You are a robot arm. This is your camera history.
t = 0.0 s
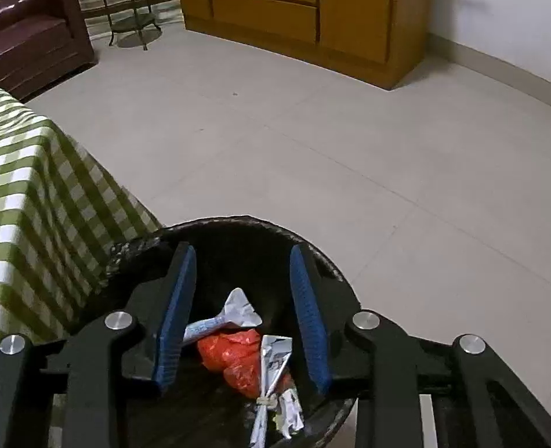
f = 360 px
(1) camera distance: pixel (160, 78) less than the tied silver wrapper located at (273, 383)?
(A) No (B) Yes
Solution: A
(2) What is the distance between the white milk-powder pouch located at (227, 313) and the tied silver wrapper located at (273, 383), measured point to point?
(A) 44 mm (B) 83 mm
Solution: B
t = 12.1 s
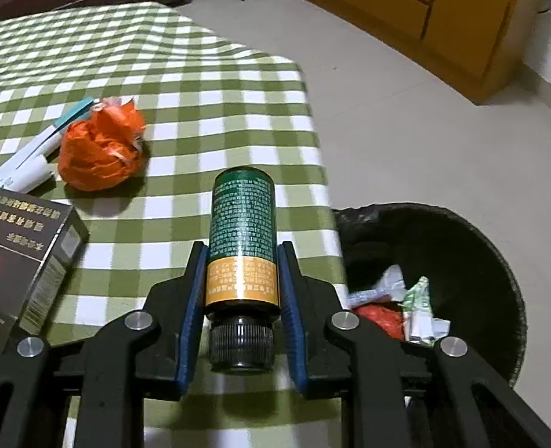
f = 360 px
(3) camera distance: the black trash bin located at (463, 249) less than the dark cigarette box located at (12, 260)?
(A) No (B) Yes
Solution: A
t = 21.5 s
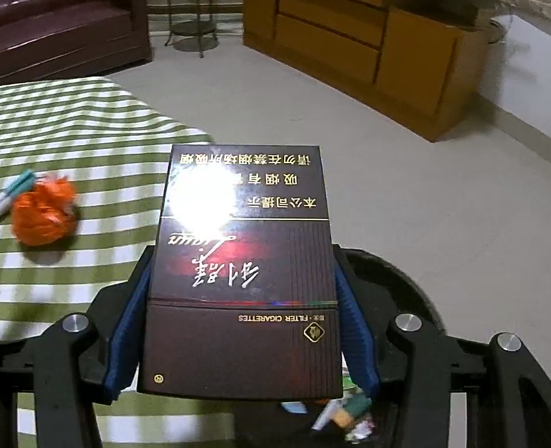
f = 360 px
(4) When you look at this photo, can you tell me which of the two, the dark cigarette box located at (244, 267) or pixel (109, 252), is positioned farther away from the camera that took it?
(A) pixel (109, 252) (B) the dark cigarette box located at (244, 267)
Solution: A
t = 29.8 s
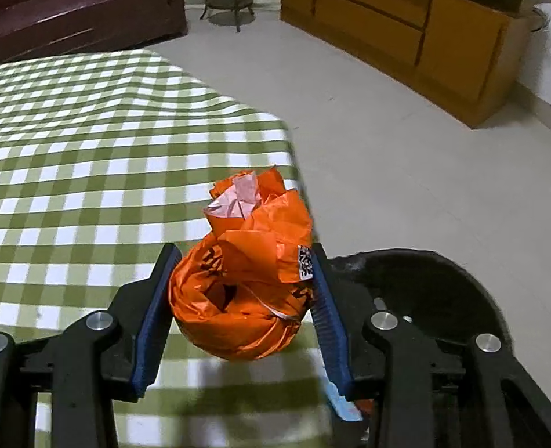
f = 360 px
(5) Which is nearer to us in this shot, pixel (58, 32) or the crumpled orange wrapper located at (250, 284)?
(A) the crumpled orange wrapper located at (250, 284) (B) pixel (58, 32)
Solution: A
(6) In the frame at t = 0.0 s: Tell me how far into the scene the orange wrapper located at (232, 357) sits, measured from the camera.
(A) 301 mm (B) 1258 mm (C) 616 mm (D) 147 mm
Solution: A
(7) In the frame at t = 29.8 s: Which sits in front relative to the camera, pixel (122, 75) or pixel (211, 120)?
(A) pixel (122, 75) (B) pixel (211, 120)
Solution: B
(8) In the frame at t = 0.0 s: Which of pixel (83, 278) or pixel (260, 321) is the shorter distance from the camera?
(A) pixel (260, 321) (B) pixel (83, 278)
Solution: B
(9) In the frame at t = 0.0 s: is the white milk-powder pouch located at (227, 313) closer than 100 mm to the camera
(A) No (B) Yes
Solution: A
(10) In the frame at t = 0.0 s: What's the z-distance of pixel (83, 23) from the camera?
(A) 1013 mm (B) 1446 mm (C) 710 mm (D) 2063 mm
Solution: B
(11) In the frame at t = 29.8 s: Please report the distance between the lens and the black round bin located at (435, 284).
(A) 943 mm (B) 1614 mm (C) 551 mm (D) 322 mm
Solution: D
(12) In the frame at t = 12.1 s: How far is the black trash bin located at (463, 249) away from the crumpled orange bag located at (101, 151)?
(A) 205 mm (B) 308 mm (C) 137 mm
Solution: B
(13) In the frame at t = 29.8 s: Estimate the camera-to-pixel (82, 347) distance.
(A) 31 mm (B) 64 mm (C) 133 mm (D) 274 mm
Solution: B
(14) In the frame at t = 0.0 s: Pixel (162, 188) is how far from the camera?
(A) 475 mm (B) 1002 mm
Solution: B
